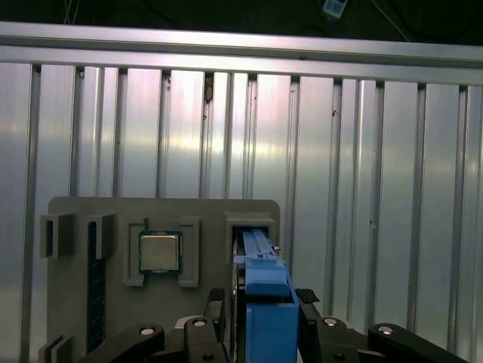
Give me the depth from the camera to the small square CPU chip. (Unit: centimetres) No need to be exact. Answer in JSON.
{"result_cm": 25}
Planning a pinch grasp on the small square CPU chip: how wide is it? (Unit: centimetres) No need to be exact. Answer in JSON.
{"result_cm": 3}
